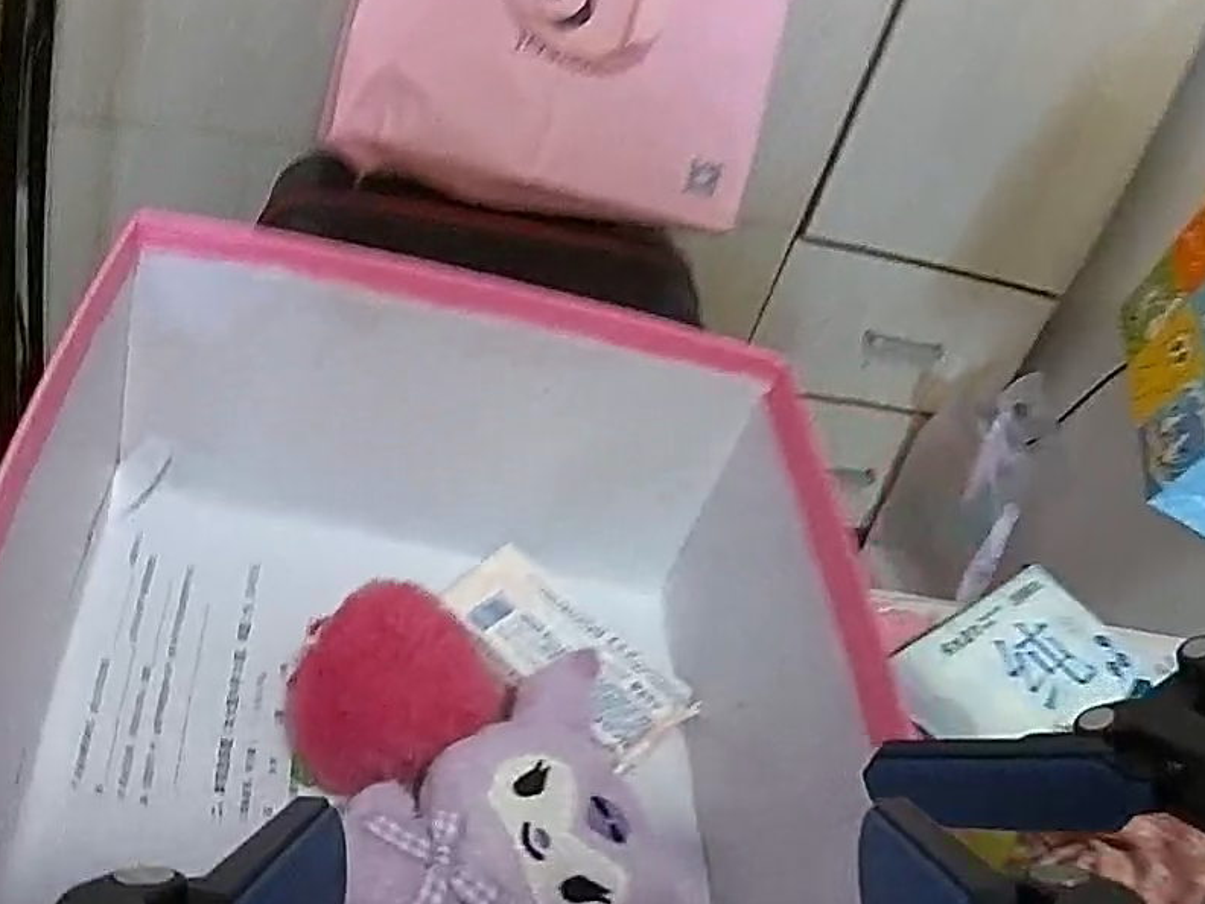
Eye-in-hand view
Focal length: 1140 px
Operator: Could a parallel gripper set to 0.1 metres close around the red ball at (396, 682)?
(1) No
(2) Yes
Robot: (2) Yes
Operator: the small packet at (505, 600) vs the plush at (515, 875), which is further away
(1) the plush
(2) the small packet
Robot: (2) the small packet
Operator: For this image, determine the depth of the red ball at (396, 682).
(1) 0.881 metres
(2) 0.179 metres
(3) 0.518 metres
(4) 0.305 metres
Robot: (4) 0.305 metres
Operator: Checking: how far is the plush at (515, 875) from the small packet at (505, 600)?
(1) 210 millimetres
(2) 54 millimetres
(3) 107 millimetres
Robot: (3) 107 millimetres
